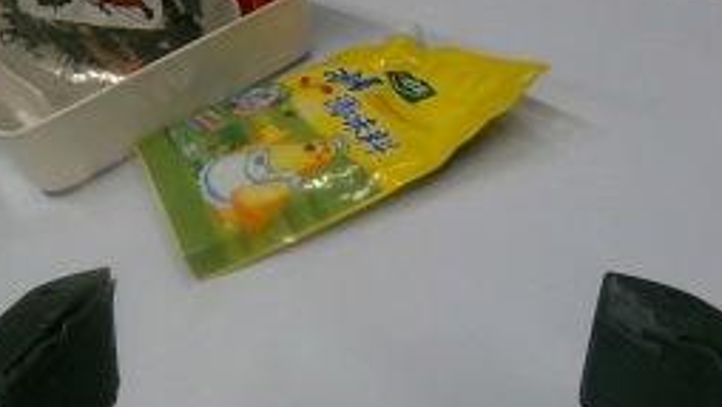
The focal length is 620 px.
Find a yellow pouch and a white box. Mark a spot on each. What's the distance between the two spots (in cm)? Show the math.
Yellow pouch: pixel (342, 135), depth ≈ 31.9 cm
White box: pixel (154, 81), depth ≈ 36.1 cm
Gap across the image ≈ 11.4 cm
Depth gap = 36.1 − 31.9 = 4.2 cm
Distance = √(gap across the image² + depth gap²) = √(11.4² + 4.2²) = 12.1 cm
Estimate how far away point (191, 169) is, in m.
0.327
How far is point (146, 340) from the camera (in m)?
0.275
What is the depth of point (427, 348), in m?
0.238
